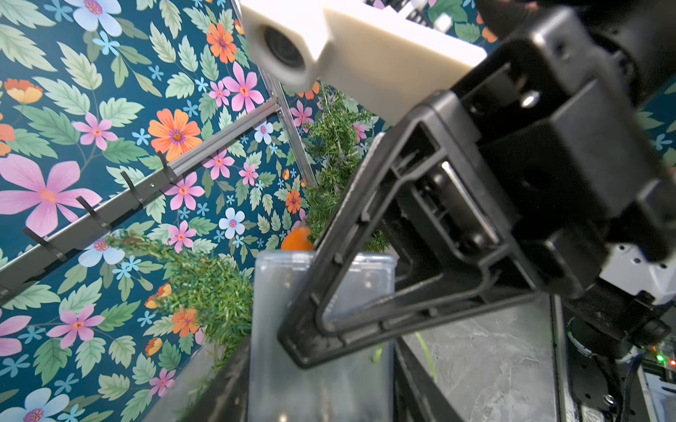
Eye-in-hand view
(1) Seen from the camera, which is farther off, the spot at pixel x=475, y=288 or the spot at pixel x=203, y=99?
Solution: the spot at pixel x=203, y=99
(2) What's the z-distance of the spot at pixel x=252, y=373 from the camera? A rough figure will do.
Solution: 0.07 m
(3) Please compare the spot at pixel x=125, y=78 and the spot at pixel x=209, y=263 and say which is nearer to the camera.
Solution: the spot at pixel x=209, y=263
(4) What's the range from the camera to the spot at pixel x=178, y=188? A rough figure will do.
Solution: 0.58 m
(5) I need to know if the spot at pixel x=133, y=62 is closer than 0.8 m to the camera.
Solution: yep
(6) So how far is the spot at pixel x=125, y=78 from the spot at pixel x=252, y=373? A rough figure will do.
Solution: 0.64 m
